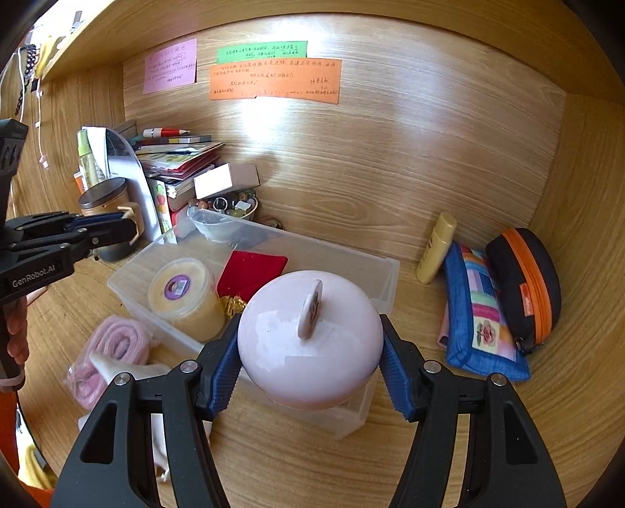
Prompt: Based on this photo, what's the distance between the spot at pixel column 116, row 286 and the spot at pixel column 163, row 154?
a. 71 cm b. 22 cm c. 39 cm
Response: b

Prompt: Find the depth of the spot at pixel column 116, row 286.
a. 18 cm b. 26 cm
Response: a

Prompt: Tell me the distance between the camera and the spot at pixel column 163, row 154.
a. 13 cm b. 29 cm c. 43 cm d. 20 cm
Response: b

Prompt: Determine the additional camera distance of the spot at pixel column 234, row 89 over the spot at pixel column 286, row 436.
a. 12 cm b. 7 cm
Response: a

Prompt: Pick the farther one: the spot at pixel column 317, row 293 or the spot at pixel column 333, row 460.
a. the spot at pixel column 317, row 293 b. the spot at pixel column 333, row 460
Response: b

Prompt: Let me check the distance from the spot at pixel column 330, row 74 to the spot at pixel column 333, row 460.
a. 63 cm b. 27 cm c. 41 cm d. 96 cm
Response: c

Prompt: Depth of the spot at pixel column 330, row 74 from the viewer?
a. 53 cm b. 255 cm c. 24 cm d. 116 cm
Response: c

Prompt: Distance of the spot at pixel column 286, row 436 relative to the spot at pixel column 234, row 89?
a. 43 cm b. 18 cm c. 28 cm
Response: a

